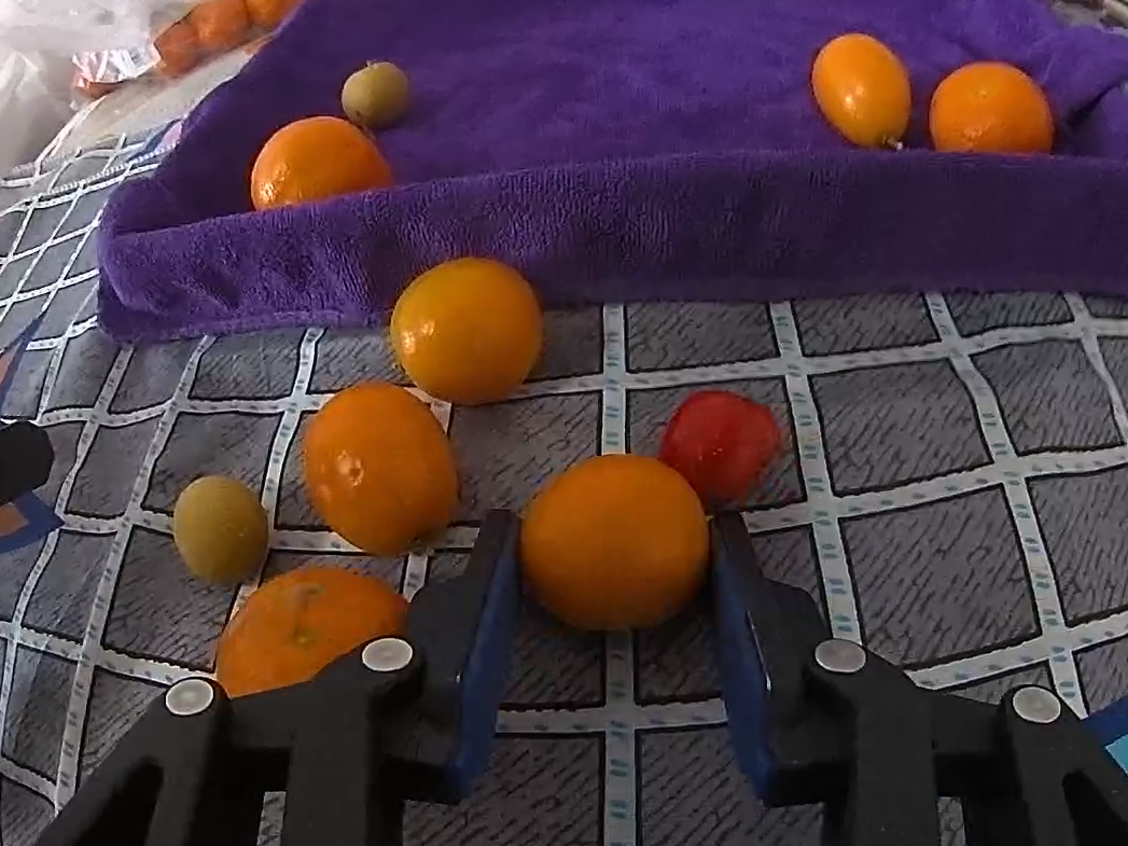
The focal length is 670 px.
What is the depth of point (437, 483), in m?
0.125
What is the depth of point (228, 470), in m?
0.149
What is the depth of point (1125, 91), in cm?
16.0
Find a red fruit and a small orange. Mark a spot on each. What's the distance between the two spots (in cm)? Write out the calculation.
Red fruit: at (723, 438), depth: about 12.1 cm
Small orange: at (376, 457), depth: about 12.1 cm
Difference in the image plane: about 6.6 cm
Depth difference = 12.1 - 12.1 = 0.0 cm
Straight-line distance = sqrt(difference in the image plane^2 + depth difference^2) = sqrt(6.6^2 + 0.0^2) = 6.6 cm
